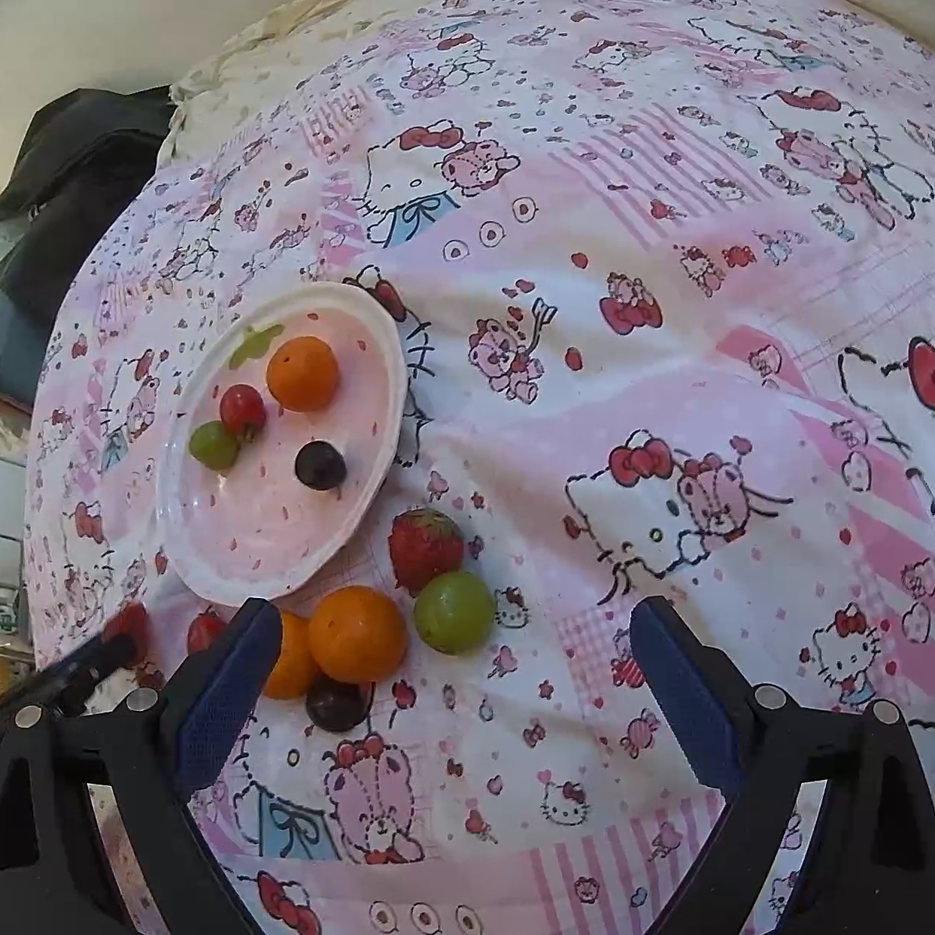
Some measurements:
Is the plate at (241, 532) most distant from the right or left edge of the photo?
right

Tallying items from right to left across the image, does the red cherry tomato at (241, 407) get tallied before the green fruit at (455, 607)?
no

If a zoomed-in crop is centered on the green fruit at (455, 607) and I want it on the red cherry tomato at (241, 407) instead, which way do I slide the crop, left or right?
left

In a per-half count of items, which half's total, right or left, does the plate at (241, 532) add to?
left

